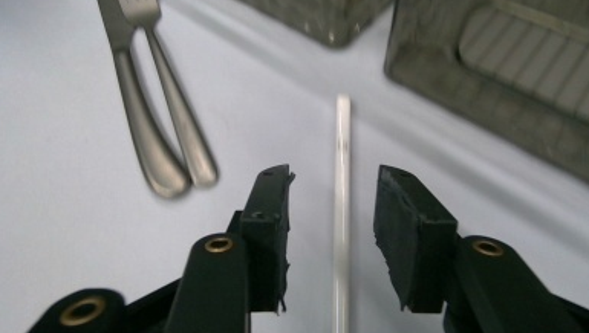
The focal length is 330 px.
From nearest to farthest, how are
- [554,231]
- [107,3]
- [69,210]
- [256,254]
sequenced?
[256,254] < [554,231] < [69,210] < [107,3]

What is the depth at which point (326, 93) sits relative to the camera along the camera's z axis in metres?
0.177

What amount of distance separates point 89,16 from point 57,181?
13.1 cm

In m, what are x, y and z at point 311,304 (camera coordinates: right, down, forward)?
(0.007, 0.053, 0.128)

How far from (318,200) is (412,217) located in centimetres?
7.6

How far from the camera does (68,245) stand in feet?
0.499

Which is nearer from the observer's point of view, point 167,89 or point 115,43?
point 167,89

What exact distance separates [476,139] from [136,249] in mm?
165

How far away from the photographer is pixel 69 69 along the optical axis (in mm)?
209

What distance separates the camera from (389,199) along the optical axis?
0.089 m

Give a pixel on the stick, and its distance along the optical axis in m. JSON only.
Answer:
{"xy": [343, 136], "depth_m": 0.162}

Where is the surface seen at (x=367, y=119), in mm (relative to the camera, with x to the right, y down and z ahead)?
(37, -24, 167)

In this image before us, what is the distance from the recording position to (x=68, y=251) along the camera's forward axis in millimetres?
151

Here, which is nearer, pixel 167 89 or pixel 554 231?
pixel 554 231

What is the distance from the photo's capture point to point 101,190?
0.164 meters

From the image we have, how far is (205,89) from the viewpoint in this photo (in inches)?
7.40

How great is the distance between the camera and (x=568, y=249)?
0.131 metres

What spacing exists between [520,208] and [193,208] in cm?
14.5
